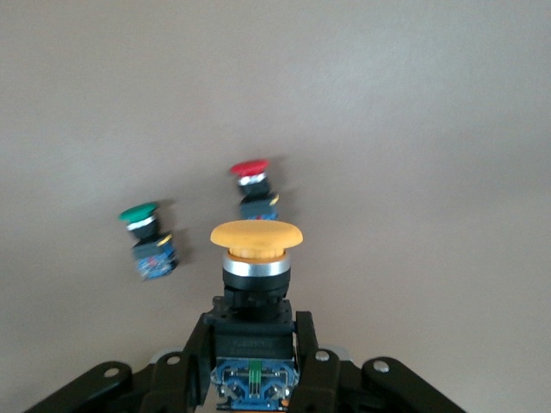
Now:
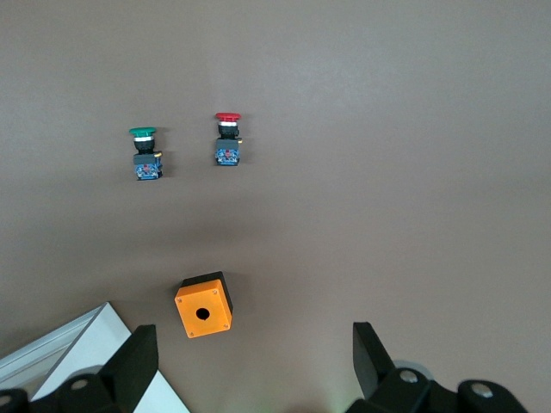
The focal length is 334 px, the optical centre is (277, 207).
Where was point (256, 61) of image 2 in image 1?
[276, 76]
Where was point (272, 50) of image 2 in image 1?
[296, 53]
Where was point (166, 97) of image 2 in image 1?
[161, 157]
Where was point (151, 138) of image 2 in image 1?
[151, 218]
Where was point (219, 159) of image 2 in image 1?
hidden
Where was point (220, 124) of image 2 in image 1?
[241, 182]
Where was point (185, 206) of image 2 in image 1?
hidden
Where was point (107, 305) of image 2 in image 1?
out of view
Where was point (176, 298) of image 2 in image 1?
out of view
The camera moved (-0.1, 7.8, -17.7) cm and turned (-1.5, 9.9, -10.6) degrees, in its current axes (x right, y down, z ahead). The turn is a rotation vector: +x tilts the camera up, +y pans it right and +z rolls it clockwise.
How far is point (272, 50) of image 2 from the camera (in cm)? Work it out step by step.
Same point in image 1: (296, 53)
Lens distortion: small
Without the rotation = (296, 53) rotated by (1.5, -9.9, 10.6) degrees = (268, 44)
Shift in y = 44 - 50 = -6 px, too small to triangulate
Depth ≈ 49.6 cm
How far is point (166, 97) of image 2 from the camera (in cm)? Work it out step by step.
Same point in image 1: (161, 157)
Lens distortion: small
Without the rotation = (161, 157) rotated by (1.5, -9.9, 10.6) degrees = (104, 116)
Shift in x = 104 - 166 = -62 px
Pixels from centre = 104 - 277 = -173 px
Depth = (focal length * move right - pixels from centre * move ahead) / shift = (334 * (-0.1) - (-173) * (-17.7)) / (-62) = (-33.4 - 3062.1) / (-62) = -3095.5 / (-62) = 49.9 cm
